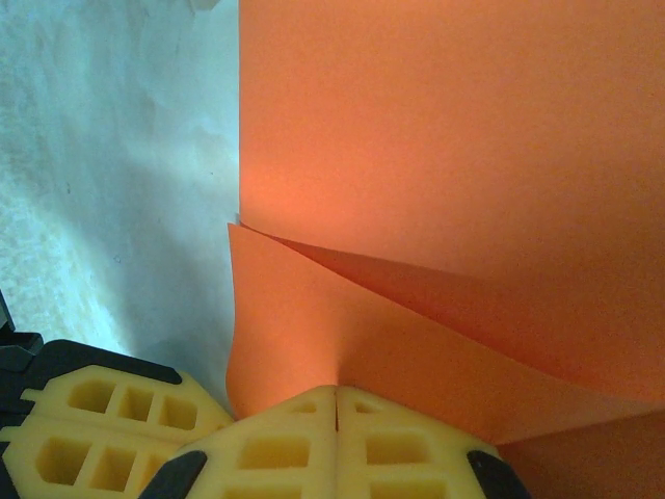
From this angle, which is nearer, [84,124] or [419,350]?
[419,350]

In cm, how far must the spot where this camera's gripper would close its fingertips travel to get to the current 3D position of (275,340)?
2.3

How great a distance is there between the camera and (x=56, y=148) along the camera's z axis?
20.0cm

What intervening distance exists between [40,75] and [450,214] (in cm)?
22.1

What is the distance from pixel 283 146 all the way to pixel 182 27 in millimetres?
50

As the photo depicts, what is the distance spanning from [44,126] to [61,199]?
38 millimetres

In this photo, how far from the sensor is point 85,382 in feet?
0.373

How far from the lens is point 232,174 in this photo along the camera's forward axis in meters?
0.106

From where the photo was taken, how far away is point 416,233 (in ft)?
0.238

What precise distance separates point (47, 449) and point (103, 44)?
13.0 centimetres

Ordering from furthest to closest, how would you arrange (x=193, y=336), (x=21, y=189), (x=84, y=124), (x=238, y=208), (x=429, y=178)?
1. (x=21, y=189)
2. (x=84, y=124)
3. (x=193, y=336)
4. (x=238, y=208)
5. (x=429, y=178)

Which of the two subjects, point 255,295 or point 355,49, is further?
point 255,295

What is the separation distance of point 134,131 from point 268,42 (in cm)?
7.5

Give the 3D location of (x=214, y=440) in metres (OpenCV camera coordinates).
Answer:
(-0.020, 0.031, 0.068)

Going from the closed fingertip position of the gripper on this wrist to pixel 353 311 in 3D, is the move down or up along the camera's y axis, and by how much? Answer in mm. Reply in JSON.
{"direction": "up", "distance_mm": 24}

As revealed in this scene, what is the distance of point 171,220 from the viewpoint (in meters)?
0.133

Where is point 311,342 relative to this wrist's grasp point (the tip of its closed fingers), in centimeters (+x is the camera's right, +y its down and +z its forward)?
(-0.6, -1.5, 0.2)

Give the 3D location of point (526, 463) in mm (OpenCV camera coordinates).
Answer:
(32, 34, 66)

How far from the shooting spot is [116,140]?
15.0 centimetres

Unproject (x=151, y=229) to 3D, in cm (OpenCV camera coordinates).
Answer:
(-6.4, -0.9, 14.5)

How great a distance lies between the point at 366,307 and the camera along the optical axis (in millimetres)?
82

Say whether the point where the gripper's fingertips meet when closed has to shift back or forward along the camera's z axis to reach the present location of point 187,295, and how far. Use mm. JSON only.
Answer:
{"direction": "forward", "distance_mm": 43}

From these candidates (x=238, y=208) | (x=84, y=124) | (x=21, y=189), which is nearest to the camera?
(x=238, y=208)

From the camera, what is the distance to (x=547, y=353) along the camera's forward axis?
0.200ft

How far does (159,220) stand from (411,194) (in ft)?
0.326

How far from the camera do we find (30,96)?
0.697 feet

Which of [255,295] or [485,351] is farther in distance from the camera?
[255,295]
